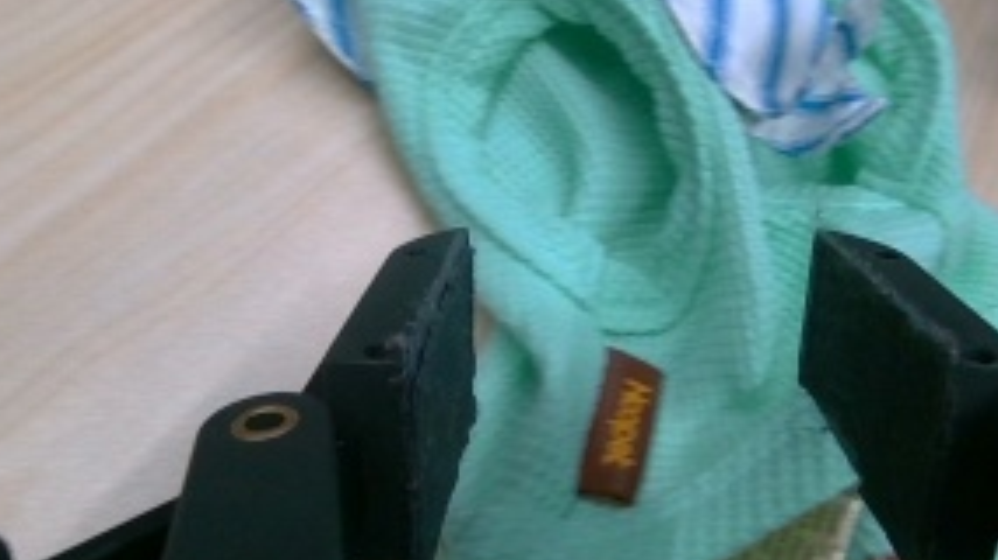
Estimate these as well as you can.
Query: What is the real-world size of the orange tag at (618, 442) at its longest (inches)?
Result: approx. 1.0 in
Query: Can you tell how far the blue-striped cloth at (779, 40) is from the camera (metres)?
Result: approx. 0.156 m
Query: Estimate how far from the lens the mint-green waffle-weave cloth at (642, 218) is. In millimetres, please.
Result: approx. 156 mm
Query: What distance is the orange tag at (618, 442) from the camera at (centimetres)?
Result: approx. 13.1 cm
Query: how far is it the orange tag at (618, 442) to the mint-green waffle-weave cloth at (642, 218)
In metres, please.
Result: approx. 0.047 m
